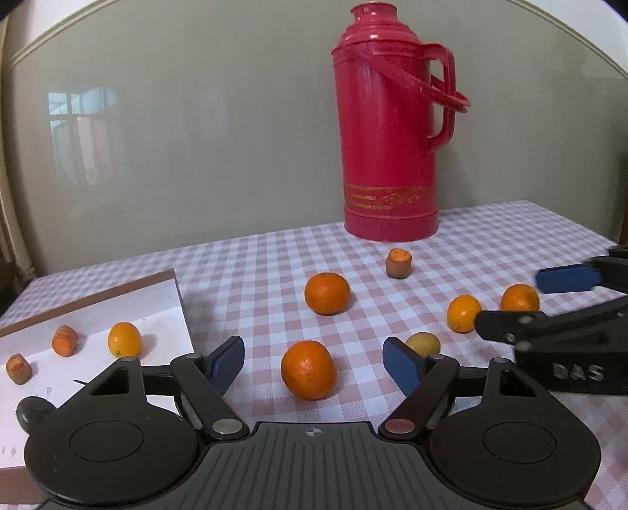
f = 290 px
Input: Checking: how far is the point at (504, 71) from the point at (282, 139), in cm? Just the number.
Output: 52.6
Input: Checking: how far is the point at (513, 476) from the point at (357, 58), in cm? Just the number.
Output: 41.3
Input: Checking: how far is the point at (389, 95) from the point at (105, 297), in cm? Just the number.
Output: 41.5
Input: Report the depth value at the point at (105, 297). Measure in cm. Just the number.
Output: 25.8
Input: Estimate how far from the lens the point at (400, 337) is. Measure in cm. Just the number.
Output: 23.5
